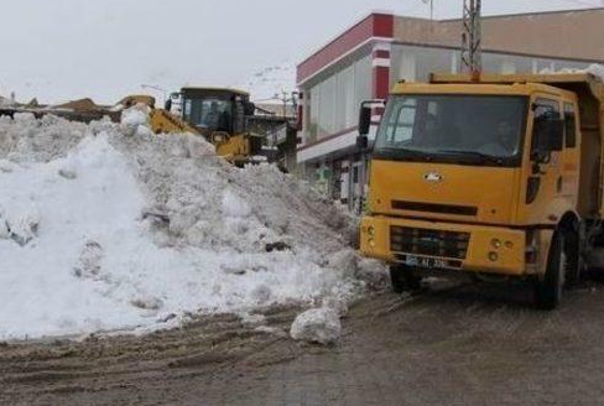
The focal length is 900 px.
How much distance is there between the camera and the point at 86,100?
949 inches

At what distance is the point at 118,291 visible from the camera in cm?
1172

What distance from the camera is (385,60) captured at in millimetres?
33425

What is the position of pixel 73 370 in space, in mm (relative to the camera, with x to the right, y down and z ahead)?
(-2148, 1577, 8521)

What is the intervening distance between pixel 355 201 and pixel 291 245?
16.4 metres

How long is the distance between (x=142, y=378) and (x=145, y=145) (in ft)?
30.8

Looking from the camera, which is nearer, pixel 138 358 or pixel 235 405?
pixel 235 405

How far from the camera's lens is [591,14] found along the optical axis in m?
39.0

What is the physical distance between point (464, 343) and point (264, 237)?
16.9 ft

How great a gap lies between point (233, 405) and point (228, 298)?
4.69 metres

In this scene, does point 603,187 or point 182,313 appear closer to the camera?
point 182,313

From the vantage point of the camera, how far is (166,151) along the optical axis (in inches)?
682

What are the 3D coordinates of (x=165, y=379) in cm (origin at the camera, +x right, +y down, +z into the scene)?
(-125, 162, 830)

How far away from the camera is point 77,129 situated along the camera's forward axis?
1728 centimetres

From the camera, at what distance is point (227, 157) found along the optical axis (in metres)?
24.8

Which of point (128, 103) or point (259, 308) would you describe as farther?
point (128, 103)

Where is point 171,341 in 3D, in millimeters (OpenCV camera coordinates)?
(-1431, 1512, 9924)

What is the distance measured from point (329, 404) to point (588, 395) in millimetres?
2385

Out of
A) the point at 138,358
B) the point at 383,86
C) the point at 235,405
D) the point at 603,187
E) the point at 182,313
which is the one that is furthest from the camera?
the point at 383,86

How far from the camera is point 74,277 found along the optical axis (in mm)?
12049

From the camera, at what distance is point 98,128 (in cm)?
1755

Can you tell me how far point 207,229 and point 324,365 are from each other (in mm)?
5681

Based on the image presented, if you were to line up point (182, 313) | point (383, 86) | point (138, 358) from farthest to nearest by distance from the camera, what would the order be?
point (383, 86) > point (182, 313) > point (138, 358)
